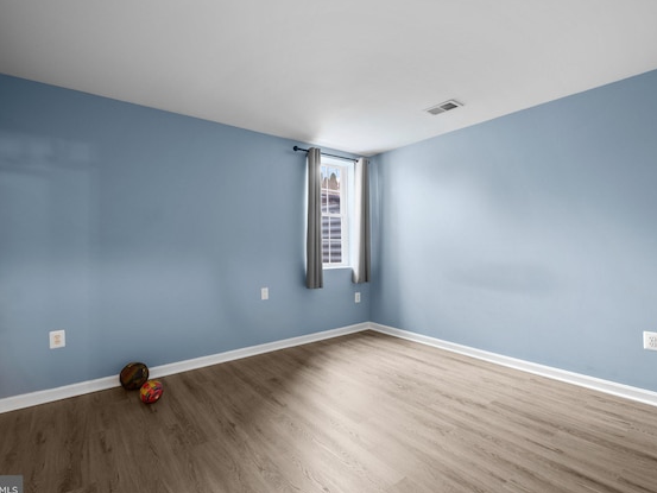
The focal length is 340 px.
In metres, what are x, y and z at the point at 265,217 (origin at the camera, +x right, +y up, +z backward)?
(-0.72, 0.32, -3.84)

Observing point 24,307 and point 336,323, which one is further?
point 336,323

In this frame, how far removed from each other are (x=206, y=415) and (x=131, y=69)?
8.39 ft

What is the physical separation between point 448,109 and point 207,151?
239cm

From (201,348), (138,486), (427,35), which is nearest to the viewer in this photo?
(138,486)

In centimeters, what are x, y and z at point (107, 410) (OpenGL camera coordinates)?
(-162, -120, -244)

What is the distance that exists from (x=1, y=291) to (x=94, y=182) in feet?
3.40

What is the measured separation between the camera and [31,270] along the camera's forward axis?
2.52 m

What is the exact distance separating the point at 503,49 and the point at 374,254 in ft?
9.58

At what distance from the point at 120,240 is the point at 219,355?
1.46 meters

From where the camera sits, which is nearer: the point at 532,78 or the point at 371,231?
the point at 532,78

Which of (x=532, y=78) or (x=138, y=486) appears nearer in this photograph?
(x=138, y=486)

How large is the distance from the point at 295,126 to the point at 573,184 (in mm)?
2660

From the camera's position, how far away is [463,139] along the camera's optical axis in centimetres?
377

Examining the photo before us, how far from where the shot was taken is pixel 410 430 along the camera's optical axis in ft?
7.26

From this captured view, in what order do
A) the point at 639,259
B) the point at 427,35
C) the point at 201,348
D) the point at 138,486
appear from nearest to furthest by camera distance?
the point at 138,486 < the point at 427,35 < the point at 639,259 < the point at 201,348

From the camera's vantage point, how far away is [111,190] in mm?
2879

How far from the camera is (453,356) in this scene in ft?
12.1

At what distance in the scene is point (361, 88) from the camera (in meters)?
2.81

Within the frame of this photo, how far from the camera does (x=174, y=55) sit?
2307 mm

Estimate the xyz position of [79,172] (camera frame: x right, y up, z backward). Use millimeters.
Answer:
(-2040, 601, -2735)

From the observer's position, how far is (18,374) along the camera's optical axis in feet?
8.08

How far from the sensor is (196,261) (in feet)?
10.9
